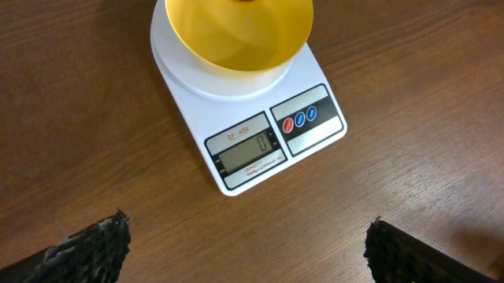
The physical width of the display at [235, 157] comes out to 2 cm.
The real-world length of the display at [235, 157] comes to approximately 5 cm.
